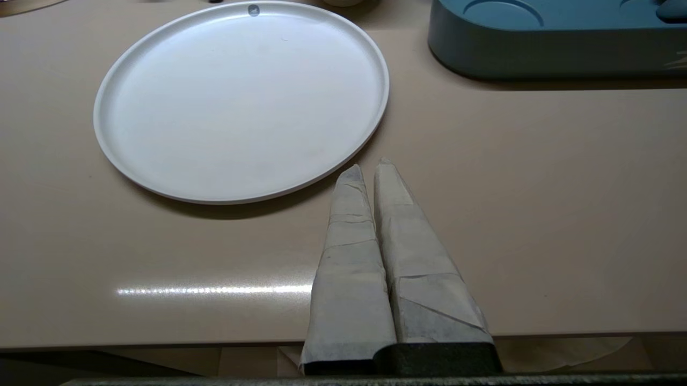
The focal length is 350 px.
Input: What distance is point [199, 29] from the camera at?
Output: Looks like 13.6 inches.
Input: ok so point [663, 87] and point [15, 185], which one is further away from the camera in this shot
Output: The farther one is point [663, 87].
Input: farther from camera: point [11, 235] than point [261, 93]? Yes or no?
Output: no
